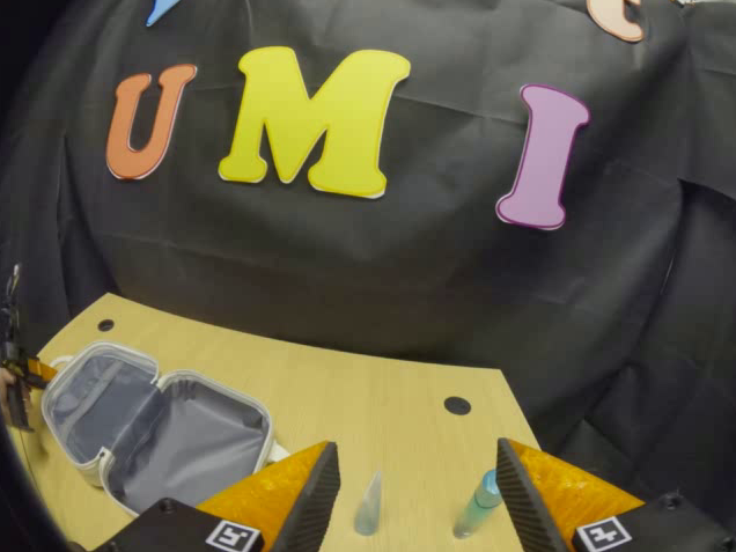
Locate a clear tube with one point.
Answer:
(368,505)

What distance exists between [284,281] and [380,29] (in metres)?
0.599

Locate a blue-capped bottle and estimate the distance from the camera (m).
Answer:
[476,508], 0.312 m

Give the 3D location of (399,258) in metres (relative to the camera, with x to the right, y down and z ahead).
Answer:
(0.059, -0.037, 0.677)

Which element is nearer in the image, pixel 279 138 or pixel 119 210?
pixel 279 138

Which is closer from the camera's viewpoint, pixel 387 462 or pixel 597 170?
pixel 387 462

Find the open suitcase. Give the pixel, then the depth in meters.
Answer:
(163, 427), 0.473 meters

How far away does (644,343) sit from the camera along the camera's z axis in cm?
71.8

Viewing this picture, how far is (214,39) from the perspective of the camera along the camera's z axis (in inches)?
23.02

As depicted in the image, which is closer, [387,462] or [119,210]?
[387,462]

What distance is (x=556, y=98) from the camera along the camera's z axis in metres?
0.540

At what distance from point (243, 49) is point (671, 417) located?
1.364 metres

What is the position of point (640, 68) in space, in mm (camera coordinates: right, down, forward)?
(569, -534, 504)

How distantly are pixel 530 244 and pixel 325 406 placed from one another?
51.6 cm

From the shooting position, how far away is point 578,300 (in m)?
0.705

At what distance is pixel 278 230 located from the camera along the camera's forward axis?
0.682 meters

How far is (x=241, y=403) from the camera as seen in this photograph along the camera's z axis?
0.524 m

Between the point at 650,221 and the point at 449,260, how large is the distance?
504 millimetres

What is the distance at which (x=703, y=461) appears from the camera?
18.28 inches

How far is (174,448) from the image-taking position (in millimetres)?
439
